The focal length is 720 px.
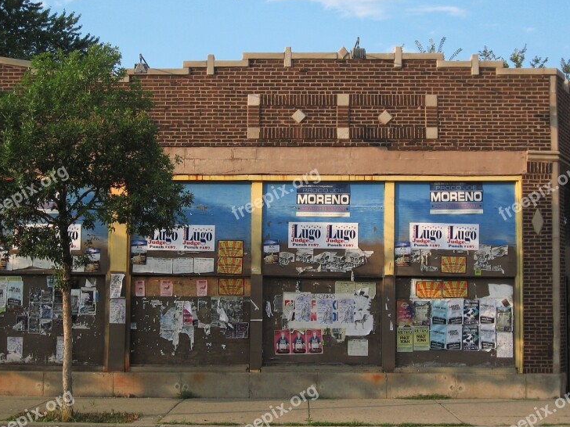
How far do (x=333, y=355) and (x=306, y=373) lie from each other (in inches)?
25.8

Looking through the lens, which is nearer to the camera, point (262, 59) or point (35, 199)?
point (35, 199)

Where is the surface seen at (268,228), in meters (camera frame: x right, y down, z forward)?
(-0.33, 0.30, 14.27)

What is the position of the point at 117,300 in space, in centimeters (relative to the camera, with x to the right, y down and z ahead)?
(-327, 171, 1418)

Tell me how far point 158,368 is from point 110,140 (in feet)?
16.7

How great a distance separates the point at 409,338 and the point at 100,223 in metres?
6.50

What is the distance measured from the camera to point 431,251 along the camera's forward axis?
1421 centimetres

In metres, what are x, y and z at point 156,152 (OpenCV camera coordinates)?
(-2.10, -1.00, 11.81)

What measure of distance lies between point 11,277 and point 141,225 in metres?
4.25

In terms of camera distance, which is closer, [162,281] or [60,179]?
[60,179]

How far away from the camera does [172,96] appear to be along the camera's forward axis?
14.6 metres

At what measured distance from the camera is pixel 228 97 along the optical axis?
47.7ft

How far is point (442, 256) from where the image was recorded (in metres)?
14.2

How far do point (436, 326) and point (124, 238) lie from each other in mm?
6378

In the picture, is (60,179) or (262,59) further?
(262,59)

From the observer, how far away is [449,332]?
14142mm

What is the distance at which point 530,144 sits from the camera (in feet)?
47.0

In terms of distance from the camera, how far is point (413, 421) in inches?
459

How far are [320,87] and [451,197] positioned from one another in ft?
11.2

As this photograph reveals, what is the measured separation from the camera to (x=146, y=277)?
14367mm

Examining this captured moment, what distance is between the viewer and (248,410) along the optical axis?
1256 cm
